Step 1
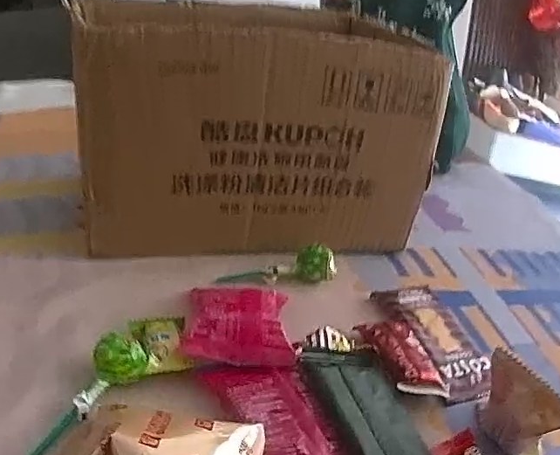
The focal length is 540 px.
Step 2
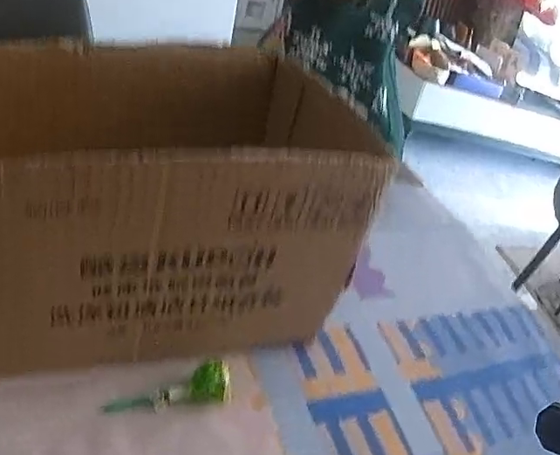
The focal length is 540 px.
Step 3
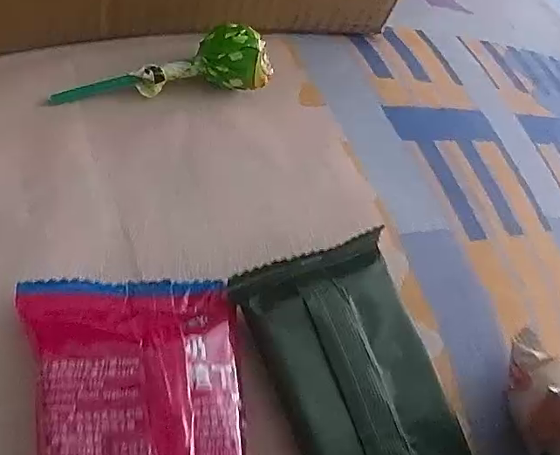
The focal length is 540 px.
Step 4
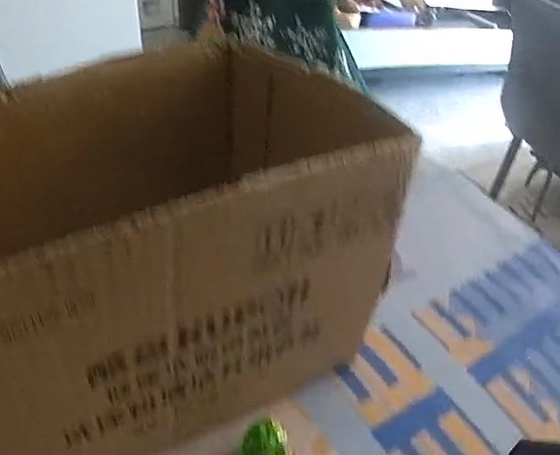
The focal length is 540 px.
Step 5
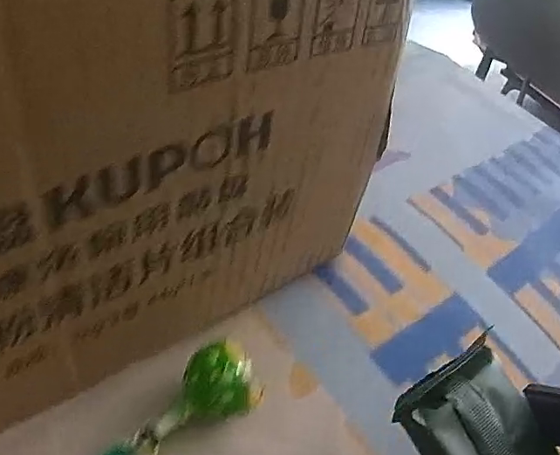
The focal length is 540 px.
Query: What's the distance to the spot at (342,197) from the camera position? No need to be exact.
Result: 203 millimetres.
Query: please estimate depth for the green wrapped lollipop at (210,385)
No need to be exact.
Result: 162 millimetres.
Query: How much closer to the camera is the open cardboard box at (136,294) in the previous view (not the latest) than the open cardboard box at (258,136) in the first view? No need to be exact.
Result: 144 millimetres.
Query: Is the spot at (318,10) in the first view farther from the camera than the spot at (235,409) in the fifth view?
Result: Yes.
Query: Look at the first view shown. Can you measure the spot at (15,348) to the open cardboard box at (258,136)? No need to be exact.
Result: 183 millimetres.
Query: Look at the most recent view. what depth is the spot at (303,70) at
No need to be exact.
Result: 141 millimetres.
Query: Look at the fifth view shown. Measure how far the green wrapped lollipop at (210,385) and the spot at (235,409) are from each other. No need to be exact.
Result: 12 millimetres.
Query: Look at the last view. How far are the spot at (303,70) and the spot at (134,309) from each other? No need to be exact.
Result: 87 millimetres.
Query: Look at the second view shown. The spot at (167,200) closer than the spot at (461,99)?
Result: Yes.
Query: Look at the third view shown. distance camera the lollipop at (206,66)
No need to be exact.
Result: 180 millimetres.
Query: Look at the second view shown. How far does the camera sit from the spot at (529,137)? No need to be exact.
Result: 2813 millimetres.
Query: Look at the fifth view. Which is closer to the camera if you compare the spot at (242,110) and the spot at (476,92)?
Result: The spot at (242,110).
